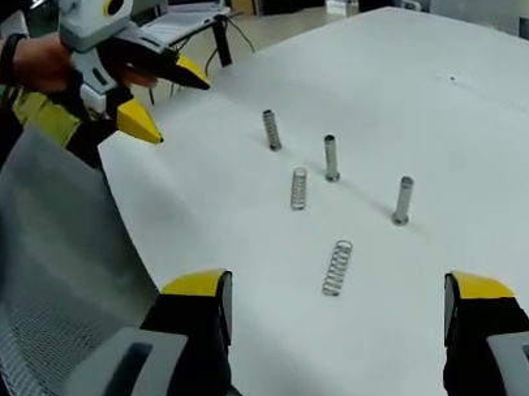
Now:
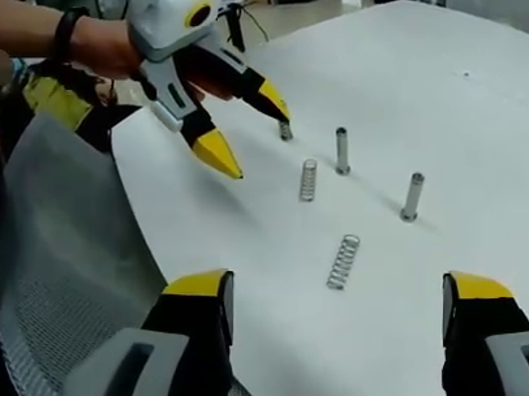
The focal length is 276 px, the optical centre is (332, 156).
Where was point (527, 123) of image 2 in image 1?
[514, 123]
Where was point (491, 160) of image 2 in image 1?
[480, 162]
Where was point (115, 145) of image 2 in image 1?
[104, 159]
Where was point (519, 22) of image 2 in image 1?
[503, 24]
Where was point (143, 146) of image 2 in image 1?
[134, 161]
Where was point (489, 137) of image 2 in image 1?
[476, 139]
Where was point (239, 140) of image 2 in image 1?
[228, 151]
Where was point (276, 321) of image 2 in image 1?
[273, 329]
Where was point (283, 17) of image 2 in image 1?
[269, 28]
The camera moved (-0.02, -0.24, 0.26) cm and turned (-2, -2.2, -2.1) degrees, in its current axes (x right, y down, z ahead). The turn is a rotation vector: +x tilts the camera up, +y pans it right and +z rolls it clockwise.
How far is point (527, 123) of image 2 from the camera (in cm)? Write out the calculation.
In image 1: (514, 123)
Lens distortion: too large to triangulate
Depth by eye ≈ 37.2 cm
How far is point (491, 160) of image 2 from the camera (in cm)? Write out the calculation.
In image 1: (480, 162)
Lens distortion: too large to triangulate
Depth by eye ≈ 31.7 cm
